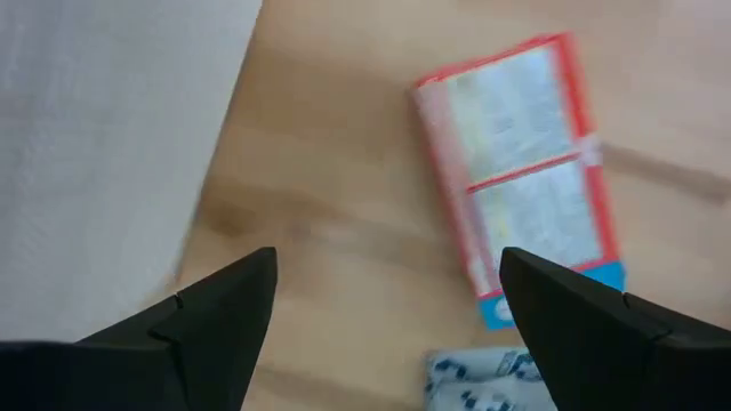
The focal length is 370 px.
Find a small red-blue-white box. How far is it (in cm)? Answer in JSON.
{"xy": [520, 171], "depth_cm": 18.3}
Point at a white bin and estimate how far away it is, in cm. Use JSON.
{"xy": [103, 148], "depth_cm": 20.6}
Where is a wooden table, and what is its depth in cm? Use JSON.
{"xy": [342, 171], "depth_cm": 20.4}
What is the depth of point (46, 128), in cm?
20.2
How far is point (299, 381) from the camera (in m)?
0.226
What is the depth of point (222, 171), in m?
0.207
